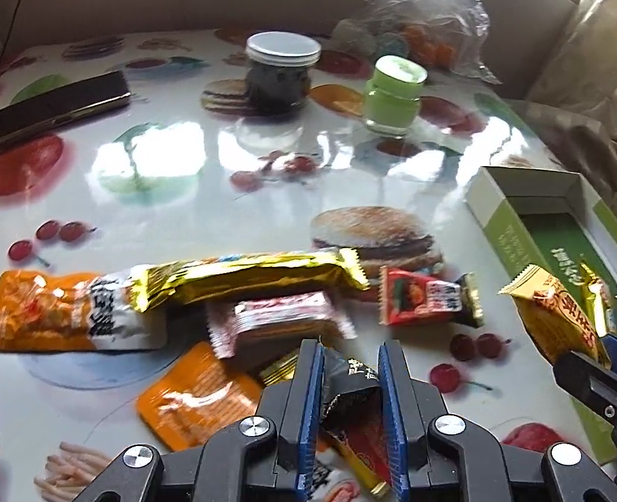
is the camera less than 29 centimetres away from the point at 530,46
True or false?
False

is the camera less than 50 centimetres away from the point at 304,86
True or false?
True

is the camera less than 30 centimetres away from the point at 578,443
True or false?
True

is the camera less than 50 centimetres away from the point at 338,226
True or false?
True

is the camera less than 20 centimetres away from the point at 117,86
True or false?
False

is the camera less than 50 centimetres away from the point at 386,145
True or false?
True

